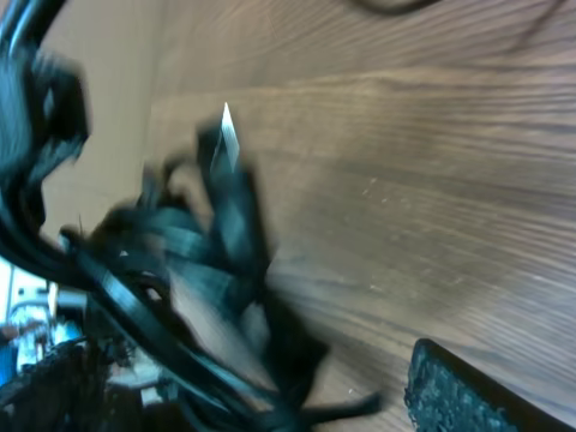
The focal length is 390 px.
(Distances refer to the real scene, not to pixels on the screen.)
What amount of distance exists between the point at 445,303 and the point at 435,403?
17.5 centimetres

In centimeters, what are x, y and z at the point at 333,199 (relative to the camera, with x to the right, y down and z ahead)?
(3.8, -1.4, 33.6)

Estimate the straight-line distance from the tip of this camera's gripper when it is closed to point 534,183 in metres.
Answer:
0.187

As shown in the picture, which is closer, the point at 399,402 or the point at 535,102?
the point at 535,102

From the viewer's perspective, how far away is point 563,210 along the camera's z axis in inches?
7.89

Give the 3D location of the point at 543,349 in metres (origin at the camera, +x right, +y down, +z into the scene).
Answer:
(0.127, 0.067, 0.201)

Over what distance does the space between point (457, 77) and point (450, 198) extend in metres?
0.078

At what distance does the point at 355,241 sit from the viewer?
31.1 centimetres

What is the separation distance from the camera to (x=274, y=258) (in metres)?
0.399

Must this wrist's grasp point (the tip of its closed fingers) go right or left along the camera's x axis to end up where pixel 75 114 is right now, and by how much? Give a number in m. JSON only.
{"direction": "left", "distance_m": 0.035}

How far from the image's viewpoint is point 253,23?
48.9 centimetres

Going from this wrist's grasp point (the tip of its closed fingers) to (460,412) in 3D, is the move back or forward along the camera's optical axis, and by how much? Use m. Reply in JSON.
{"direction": "back", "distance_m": 0.021}

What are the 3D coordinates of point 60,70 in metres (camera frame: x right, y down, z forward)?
(-0.043, -0.028, 0.070)

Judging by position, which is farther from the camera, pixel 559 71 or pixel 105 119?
pixel 105 119

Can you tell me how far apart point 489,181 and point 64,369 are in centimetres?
23.0

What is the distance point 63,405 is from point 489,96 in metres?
0.254

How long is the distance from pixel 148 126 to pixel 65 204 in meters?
0.249

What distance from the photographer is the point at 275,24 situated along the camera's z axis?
1.463 feet

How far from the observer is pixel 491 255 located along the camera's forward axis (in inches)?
8.89

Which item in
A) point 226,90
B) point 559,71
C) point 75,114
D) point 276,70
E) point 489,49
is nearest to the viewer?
point 75,114

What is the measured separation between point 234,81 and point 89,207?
20.66 inches

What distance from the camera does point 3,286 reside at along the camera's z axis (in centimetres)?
299.6

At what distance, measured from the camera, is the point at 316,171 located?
0.358m

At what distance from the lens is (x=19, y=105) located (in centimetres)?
6.3

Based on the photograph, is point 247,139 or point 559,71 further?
point 247,139

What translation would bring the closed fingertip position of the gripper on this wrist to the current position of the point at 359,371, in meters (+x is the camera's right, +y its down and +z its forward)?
(0.059, 0.082, 0.200)

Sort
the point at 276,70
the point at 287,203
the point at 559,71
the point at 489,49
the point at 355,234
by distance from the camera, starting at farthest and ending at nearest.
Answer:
1. the point at 276,70
2. the point at 287,203
3. the point at 355,234
4. the point at 489,49
5. the point at 559,71
